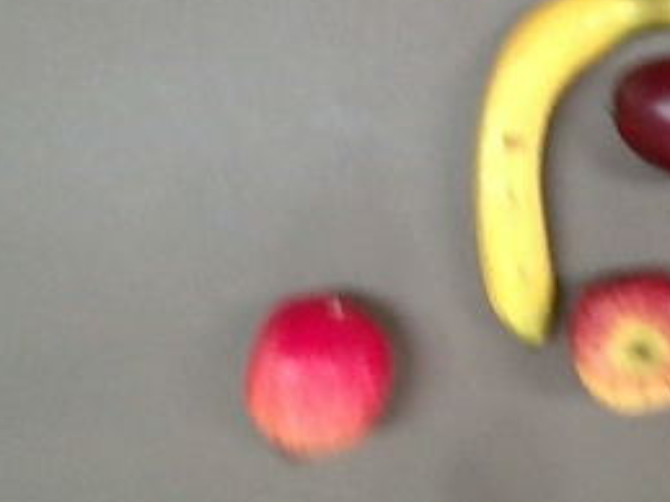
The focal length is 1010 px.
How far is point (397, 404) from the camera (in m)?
0.556
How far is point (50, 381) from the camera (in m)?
0.574
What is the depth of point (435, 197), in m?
0.545
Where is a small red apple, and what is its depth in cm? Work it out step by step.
Position in the image: (324, 358)
Edges: (319, 293), (319, 456)
Size in the image = 456 − 293 = 163 px
Actual size ≈ 8.2 cm
Depth = focal length × actual size / size in the image = 1010 × 8.2 / 163 = 50.8 cm
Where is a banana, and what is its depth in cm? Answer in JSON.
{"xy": [575, 27], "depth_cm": 50.3}
